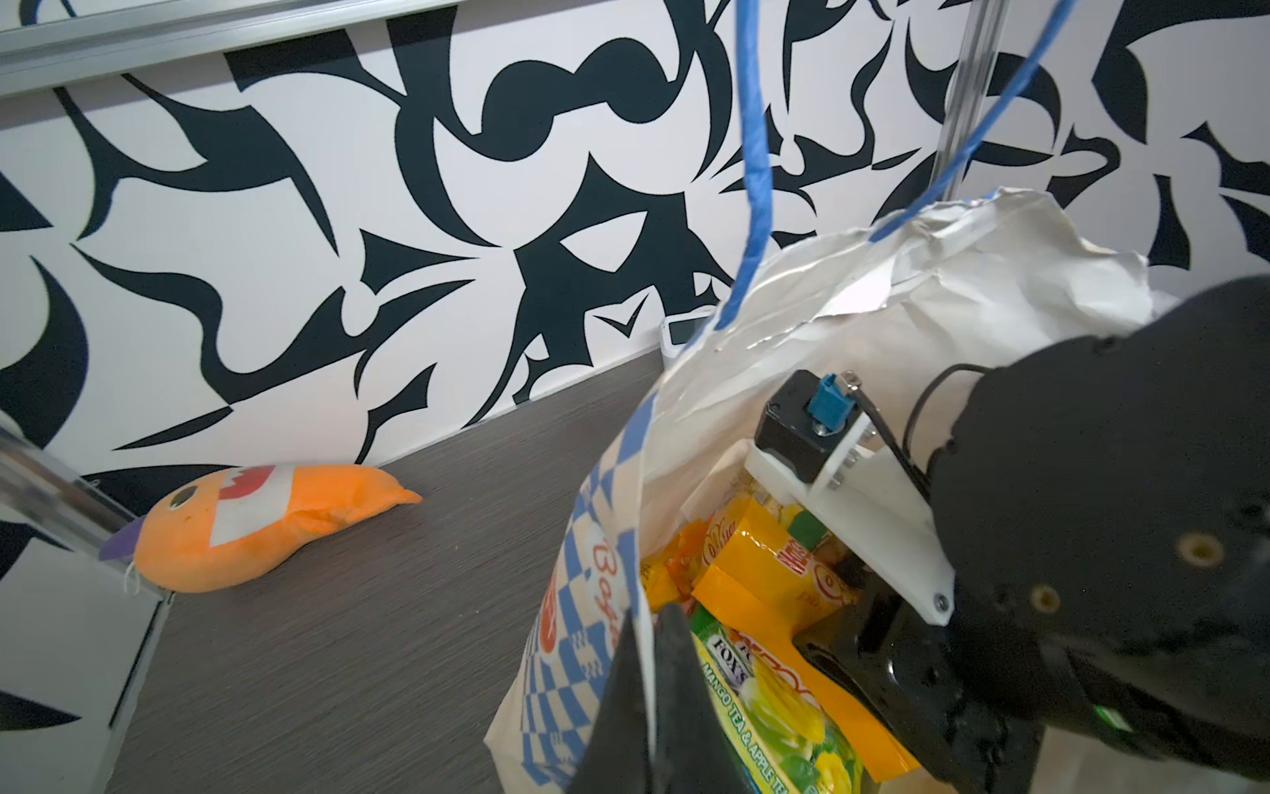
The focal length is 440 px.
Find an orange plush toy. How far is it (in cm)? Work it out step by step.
Pixel: (218, 533)
Edge pixels: (232, 468), (277, 565)
Apparent size = √((277 − 232)² + (565 − 468)²) = 107 px
Physical size ≈ 9.6 cm
Depth = focal length × physical size / apparent size = 440 × 9.6 / 107 = 39.5 cm
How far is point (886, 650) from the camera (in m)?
0.161
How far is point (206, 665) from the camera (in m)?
0.390
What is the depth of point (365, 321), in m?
0.486
